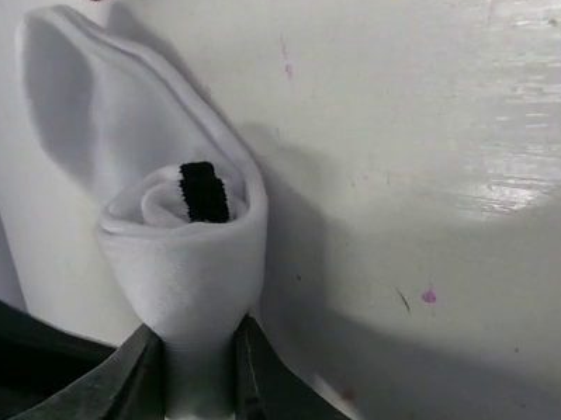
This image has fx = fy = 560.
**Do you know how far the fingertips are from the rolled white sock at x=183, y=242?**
36 millimetres.

